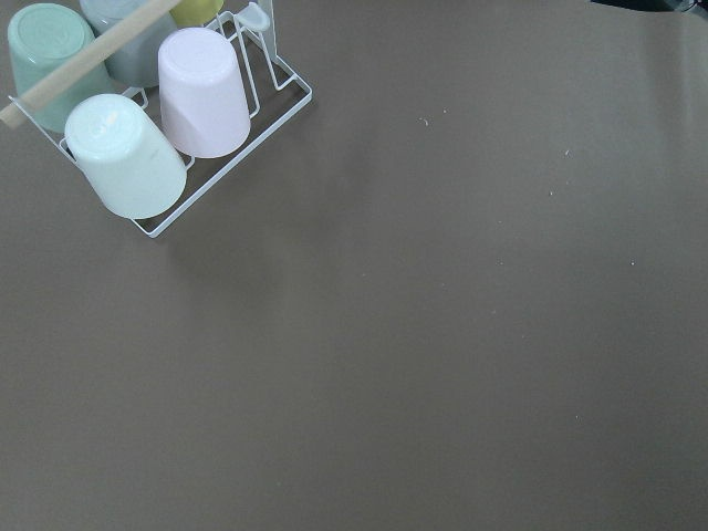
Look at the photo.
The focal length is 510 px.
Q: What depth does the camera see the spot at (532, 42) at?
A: 60.8 cm
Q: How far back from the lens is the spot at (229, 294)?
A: 51.4 cm
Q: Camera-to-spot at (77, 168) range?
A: 52.2 cm
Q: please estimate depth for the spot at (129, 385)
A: 48.7 cm
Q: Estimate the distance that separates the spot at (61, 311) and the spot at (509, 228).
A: 46.2 cm
